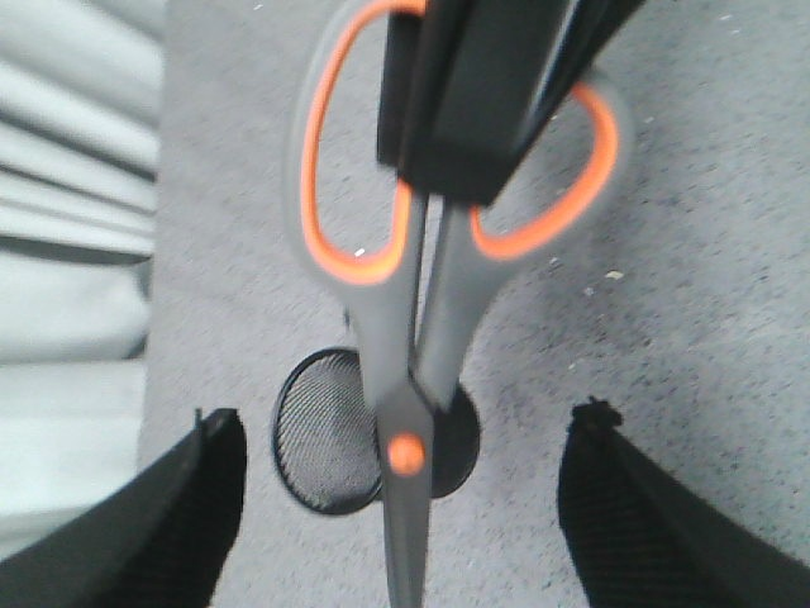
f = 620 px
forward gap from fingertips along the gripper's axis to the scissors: 4 centimeters
